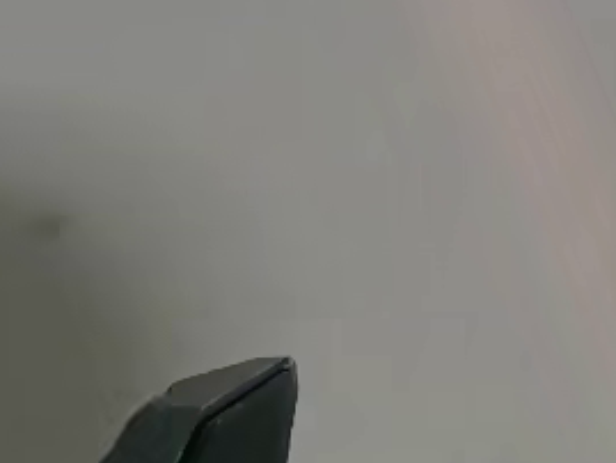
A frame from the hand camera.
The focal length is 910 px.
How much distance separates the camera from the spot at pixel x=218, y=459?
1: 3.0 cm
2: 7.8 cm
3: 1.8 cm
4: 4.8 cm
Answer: 2: 7.8 cm
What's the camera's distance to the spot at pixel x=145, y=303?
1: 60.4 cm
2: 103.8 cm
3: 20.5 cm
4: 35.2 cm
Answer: 3: 20.5 cm
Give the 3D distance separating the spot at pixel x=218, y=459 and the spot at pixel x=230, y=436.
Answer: 0.4 cm
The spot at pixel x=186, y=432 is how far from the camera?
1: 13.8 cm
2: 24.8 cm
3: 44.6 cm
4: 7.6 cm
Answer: 4: 7.6 cm
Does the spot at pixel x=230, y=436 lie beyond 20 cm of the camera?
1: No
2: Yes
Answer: 1: No
